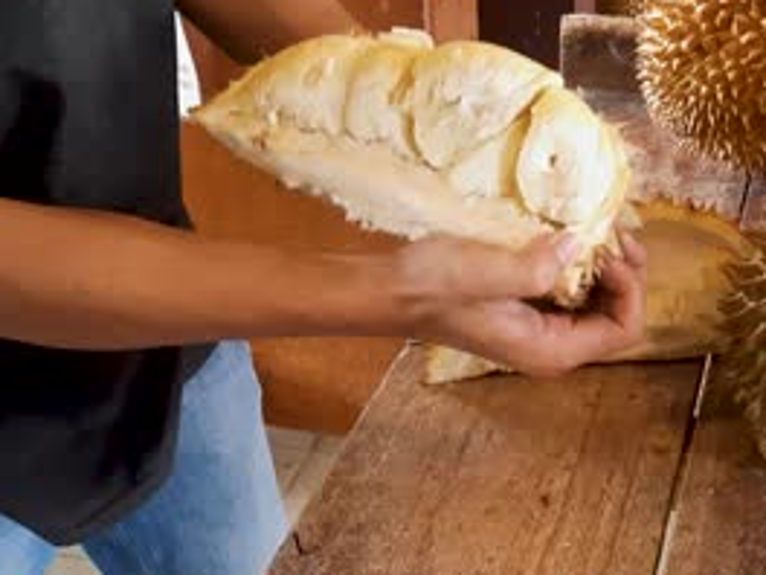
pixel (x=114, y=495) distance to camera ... 1.45 m
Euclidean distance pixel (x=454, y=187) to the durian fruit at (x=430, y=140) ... 0.03 m
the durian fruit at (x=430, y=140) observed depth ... 1.23 m
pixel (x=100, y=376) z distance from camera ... 1.41 m
